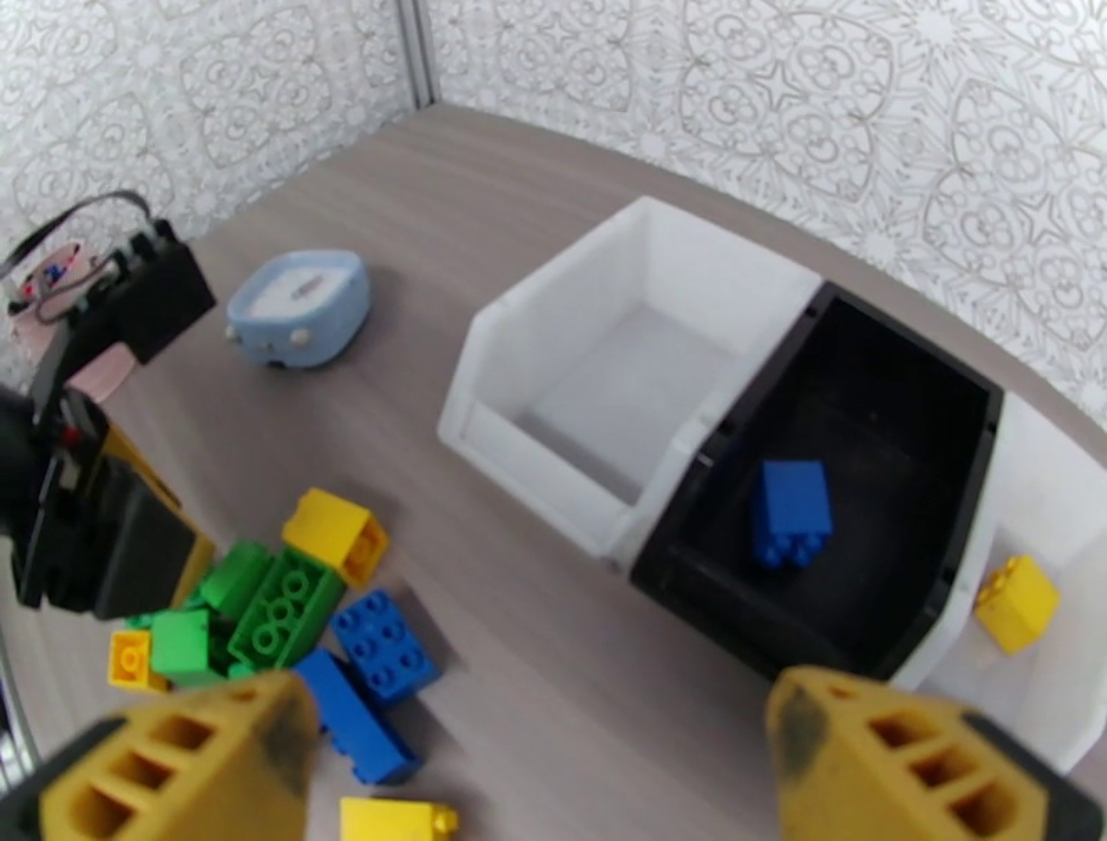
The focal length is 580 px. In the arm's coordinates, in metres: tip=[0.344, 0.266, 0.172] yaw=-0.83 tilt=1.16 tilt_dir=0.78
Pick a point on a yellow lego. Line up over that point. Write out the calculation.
Yellow lego: at (1019, 602)
Where the gripper would land: (585, 772)
Offset right in the image ≈ 0.225 m
Offset up in the image ≈ 0.038 m
Image right, in the arm's axes = (cos(yaw), sin(yaw)) = (cos(-0.83), sin(-0.83)) = (0.675, -0.738)
Image up, in the arm's axes = (-sin(yaw), cos(yaw)) = (0.738, 0.675)
Move = offset right * image right + offset up * image up = 0.225 * (0.675, -0.738) + 0.038 * (0.738, 0.675) = (0.180, -0.140) m
New position = tip + move = (0.344, 0.266) + (0.180, -0.140) = (0.524, 0.126) m
Length of the move = sqrt(0.180^2 + (-0.140)^2) = 0.228 m
Lined up before moving (within 0.02 m)? 0.228 >= 0.02, so no
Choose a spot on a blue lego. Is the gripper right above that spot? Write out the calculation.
Blue lego: at (790, 512)
Where the gripper would land: (585, 772)
Offset right in the image ≈ 0.097 m
Offset up in the image ≈ 0.105 m
Image right, in the arm's axes = (cos(yaw), sin(yaw)) = (cos(-0.83), sin(-0.83)) = (0.675, -0.738)
Image up, in the arm's axes = (-sin(yaw), cos(yaw)) = (0.738, 0.675)
Move = offset right * image right + offset up * image up = 0.097 * (0.675, -0.738) + 0.105 * (0.738, 0.675) = (0.143, -0.001) m
New position = tip + move = (0.344, 0.266) + (0.143, -0.001) = (0.487, 0.265) m
Length of the move = sqrt(0.143^2 + (-0.001)^2) = 0.143 m
Lined up (within 0.02 m)? 0.143 >= 0.02, so no
